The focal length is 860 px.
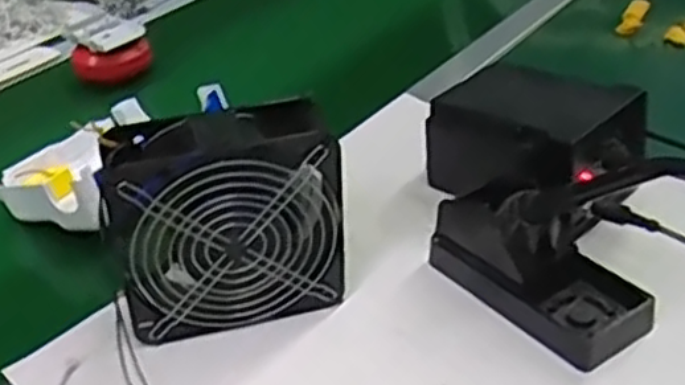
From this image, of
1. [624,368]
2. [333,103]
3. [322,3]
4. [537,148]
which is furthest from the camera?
[333,103]

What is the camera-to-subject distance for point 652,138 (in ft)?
2.335

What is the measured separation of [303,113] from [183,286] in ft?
0.460

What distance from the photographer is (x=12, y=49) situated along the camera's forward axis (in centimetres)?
101.9

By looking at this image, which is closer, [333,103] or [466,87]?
[466,87]

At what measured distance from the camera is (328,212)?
0.573 metres

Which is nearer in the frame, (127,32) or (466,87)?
(466,87)

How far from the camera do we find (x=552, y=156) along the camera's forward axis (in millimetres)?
630

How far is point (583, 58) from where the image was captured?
95.2cm

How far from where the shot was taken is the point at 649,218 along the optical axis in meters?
0.631

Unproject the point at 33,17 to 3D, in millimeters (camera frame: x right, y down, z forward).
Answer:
(-383, -216, 1051)

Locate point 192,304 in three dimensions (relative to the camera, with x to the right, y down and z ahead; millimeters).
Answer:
(-101, 75, 580)

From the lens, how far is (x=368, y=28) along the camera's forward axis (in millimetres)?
1717

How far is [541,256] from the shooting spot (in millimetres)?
601

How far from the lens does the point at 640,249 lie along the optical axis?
648 millimetres

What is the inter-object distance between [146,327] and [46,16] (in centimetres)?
61.8

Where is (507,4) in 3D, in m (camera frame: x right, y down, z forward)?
(0.434, -0.497, 2.282)

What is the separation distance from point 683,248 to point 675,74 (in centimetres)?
36.2

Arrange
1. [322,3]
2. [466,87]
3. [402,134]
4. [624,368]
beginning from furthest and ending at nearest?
[322,3]
[402,134]
[466,87]
[624,368]

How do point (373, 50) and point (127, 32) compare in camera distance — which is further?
point (373, 50)

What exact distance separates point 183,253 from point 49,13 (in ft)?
2.084

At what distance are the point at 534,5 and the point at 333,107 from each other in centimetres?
72.3

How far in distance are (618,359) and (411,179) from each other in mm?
242
